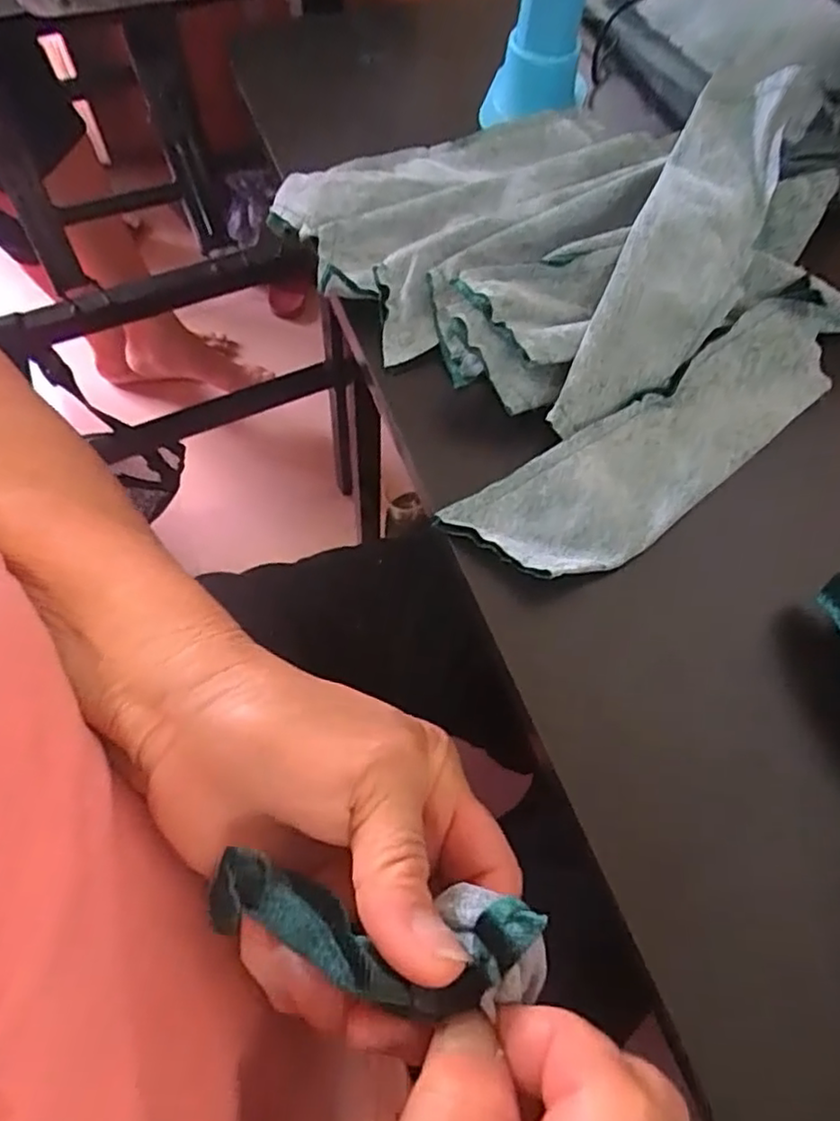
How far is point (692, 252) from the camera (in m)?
0.27
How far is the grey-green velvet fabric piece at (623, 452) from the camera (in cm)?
26.9
